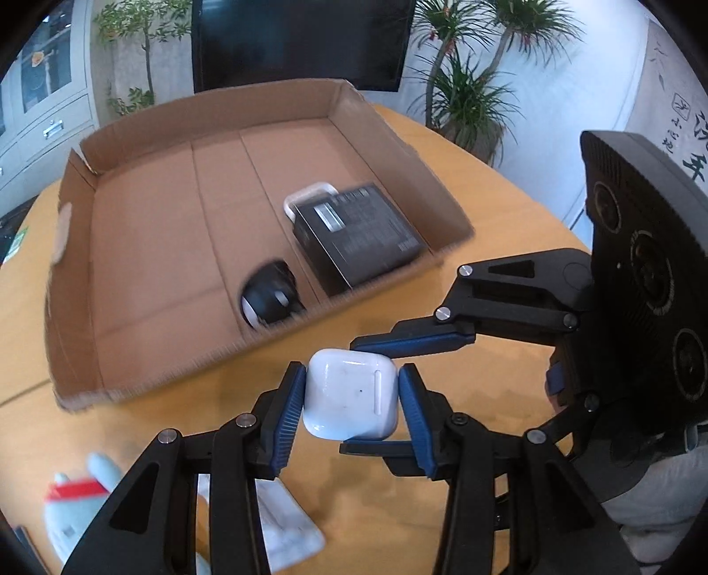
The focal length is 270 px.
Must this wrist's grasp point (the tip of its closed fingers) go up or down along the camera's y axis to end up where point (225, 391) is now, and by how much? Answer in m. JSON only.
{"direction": "down", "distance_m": 0.053}

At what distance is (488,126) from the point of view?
4.430 ft

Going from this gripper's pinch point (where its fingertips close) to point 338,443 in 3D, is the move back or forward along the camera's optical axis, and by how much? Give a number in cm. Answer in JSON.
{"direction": "forward", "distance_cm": 7.3}

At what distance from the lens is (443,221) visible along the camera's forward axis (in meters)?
0.299

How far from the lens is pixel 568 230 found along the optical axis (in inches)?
20.34

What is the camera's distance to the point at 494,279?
0.109 metres

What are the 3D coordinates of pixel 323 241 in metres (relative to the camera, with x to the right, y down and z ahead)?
(-0.023, -0.046, 0.239)

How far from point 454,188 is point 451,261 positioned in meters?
0.236

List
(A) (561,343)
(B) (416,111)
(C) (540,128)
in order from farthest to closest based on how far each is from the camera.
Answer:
(B) (416,111) > (C) (540,128) > (A) (561,343)

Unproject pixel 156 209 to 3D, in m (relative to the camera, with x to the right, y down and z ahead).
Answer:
(-0.246, -0.108, 0.273)

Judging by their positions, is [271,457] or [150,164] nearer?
[271,457]

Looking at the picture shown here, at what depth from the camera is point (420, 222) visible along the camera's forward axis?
1.074 feet

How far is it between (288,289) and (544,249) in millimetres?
485

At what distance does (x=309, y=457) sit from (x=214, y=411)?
0.091m

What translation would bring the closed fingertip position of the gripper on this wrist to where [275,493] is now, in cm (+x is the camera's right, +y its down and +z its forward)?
(-5.6, 11.8, 3.1)

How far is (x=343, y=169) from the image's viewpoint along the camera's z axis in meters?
0.358

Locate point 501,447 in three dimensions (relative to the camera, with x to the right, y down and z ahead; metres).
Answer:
(0.047, 0.048, 0.065)

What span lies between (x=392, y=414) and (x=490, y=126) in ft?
6.287

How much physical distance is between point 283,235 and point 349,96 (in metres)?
0.264

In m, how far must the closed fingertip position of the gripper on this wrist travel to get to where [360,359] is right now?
0.013

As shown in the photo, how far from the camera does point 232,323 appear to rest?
9.58 inches

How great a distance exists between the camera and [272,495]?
0.160 m

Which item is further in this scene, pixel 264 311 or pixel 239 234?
pixel 239 234

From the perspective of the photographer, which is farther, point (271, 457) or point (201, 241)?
point (201, 241)

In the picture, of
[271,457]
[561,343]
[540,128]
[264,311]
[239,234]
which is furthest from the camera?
[540,128]

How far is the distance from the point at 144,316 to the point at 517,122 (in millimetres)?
1999

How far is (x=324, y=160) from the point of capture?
0.359 metres
